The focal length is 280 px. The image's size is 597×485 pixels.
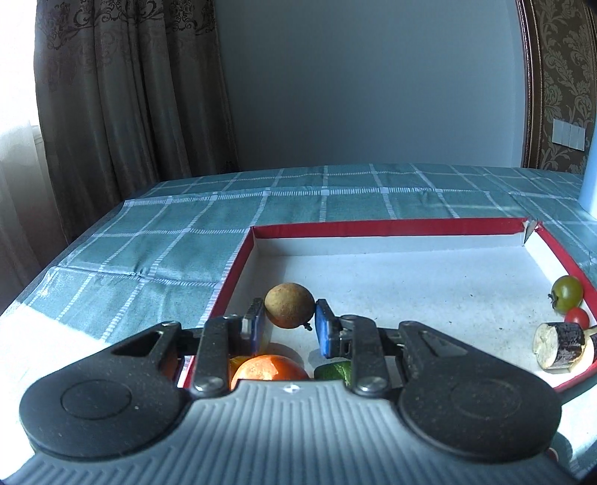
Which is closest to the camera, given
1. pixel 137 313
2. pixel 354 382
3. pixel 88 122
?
pixel 354 382

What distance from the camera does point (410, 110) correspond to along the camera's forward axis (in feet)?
3.028

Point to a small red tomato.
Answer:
(577, 316)

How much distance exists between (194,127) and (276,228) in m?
0.940

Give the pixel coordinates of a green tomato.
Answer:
(567, 293)

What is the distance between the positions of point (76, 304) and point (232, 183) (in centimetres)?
35.7

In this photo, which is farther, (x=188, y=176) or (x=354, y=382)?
(x=188, y=176)

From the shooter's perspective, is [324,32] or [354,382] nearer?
[354,382]

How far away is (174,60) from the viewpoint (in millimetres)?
852

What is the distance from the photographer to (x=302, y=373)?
0.135m

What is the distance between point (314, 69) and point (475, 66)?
64.2 centimetres

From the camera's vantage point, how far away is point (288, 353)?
0.587 ft

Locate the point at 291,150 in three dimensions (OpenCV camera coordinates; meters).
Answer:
(-0.002, -0.377, 1.184)

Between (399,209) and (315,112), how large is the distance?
0.852 meters

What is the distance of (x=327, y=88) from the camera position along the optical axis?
994mm

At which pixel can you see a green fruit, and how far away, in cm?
[336, 370], 13.1 cm

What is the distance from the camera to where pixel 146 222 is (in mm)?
403

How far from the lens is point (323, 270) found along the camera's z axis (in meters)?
0.252

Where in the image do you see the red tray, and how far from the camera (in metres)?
(388, 227), 0.259 metres

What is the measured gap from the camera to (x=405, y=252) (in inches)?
10.16

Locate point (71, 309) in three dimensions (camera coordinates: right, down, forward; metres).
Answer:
(-0.243, 0.080, 0.229)

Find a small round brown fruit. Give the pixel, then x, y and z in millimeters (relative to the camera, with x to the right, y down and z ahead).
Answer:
(289, 305), at (-1, 34, 136)

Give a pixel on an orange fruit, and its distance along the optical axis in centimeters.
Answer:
(267, 368), 13.4 centimeters
